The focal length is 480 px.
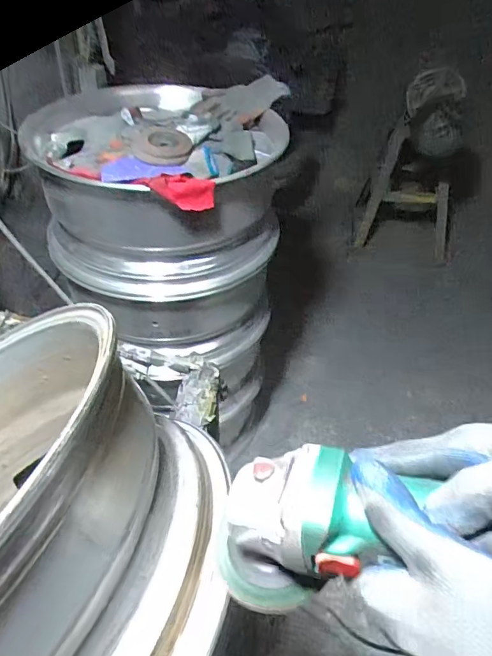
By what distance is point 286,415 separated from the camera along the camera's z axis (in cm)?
141.8

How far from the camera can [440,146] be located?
1.506 m

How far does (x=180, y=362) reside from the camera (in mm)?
654

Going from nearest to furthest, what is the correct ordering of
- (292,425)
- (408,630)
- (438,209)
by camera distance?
(408,630) < (292,425) < (438,209)

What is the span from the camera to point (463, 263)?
1.829m

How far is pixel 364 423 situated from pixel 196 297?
77.5cm

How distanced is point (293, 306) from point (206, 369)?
4.469 ft

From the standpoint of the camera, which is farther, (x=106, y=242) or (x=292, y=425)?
(x=292, y=425)

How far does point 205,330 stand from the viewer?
0.996 m

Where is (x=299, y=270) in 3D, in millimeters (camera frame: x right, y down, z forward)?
(217, -233, 1944)

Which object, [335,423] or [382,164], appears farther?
[382,164]

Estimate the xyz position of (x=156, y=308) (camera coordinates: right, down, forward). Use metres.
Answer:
(-0.171, -0.037, 0.908)

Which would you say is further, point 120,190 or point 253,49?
point 253,49

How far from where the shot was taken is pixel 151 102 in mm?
1018

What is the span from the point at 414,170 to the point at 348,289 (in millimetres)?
549

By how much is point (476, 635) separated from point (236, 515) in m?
0.157

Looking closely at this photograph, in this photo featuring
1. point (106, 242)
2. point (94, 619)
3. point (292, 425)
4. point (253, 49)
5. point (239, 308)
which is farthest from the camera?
point (253, 49)

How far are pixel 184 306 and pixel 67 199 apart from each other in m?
0.278

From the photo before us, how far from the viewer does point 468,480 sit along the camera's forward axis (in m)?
0.267

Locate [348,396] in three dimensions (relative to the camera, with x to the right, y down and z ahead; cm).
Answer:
(31.3, 20.9, 145.4)

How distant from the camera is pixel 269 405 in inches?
55.92

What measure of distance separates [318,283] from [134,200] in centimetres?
135.7

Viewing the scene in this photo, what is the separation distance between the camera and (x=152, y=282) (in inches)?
34.35
